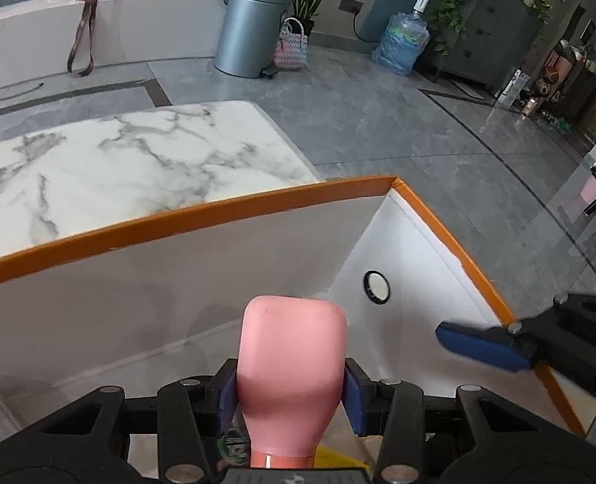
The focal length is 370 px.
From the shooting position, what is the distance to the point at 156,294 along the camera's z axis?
162 millimetres

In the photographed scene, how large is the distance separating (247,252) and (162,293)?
4.5cm

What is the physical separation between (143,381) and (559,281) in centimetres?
153.6

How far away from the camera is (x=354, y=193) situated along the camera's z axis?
7.51 inches

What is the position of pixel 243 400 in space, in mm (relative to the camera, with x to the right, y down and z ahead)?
(-20, 58, 125)

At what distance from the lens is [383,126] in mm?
1501

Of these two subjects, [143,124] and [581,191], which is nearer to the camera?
[143,124]

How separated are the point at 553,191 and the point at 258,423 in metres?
2.397

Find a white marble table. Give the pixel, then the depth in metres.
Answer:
[96, 163], 0.300 metres

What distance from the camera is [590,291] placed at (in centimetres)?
127.0

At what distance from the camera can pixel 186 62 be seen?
1.415 metres

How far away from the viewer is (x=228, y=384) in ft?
0.376

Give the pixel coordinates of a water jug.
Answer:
(403, 43)

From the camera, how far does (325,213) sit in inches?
7.41

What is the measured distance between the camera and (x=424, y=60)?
7.485ft

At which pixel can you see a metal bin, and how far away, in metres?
[250, 26], 1.273 metres

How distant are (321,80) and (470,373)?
1.682 metres

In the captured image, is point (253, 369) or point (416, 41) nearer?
point (253, 369)

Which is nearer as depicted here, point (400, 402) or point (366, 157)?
point (400, 402)

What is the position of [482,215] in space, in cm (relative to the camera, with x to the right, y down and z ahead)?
(70.7, -11.4, 128.5)
